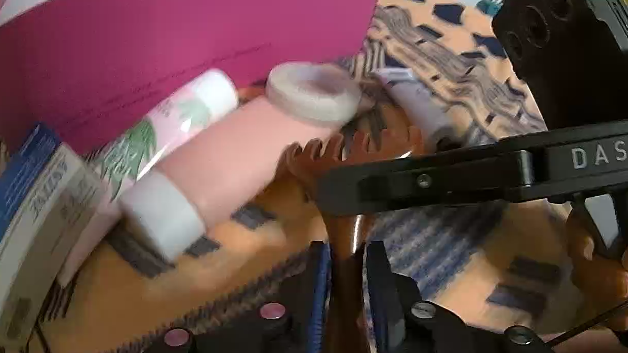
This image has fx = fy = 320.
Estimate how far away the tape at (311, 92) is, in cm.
19.2
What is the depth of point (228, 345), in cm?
6.7
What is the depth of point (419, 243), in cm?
16.1
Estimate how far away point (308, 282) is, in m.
0.091
